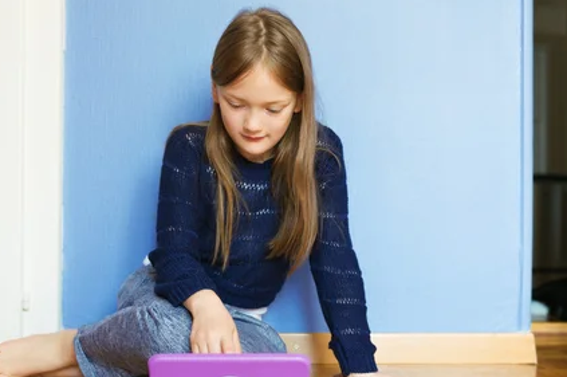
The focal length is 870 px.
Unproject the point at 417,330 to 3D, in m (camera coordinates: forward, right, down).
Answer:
(1.67, 0.26, 0.28)

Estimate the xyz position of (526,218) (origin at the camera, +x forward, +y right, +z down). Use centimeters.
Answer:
(168, 47, 6)

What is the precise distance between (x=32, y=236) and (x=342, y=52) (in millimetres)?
679

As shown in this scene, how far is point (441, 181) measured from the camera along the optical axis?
1.68 metres

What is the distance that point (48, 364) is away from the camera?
1445 mm

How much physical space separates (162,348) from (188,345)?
4cm

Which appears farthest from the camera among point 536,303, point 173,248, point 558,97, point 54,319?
point 558,97

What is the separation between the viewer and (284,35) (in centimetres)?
135

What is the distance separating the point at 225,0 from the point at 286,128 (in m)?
0.39

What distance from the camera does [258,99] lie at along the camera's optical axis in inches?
51.8

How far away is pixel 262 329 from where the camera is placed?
144cm

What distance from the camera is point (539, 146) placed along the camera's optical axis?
4259 mm

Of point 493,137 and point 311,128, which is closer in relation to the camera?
point 311,128

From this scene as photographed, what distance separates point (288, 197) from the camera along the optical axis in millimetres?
1466

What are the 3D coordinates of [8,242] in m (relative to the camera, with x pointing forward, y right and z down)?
(1.64, -0.51, 0.10)

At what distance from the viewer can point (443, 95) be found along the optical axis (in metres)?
1.68

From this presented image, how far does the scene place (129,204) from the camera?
1.67 m

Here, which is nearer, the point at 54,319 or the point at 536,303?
the point at 54,319

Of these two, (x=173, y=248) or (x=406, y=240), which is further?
(x=406, y=240)

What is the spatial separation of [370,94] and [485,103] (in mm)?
227

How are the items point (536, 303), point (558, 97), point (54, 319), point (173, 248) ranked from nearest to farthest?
1. point (173, 248)
2. point (54, 319)
3. point (536, 303)
4. point (558, 97)

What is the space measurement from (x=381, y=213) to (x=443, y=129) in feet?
0.67

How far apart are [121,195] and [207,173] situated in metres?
0.27
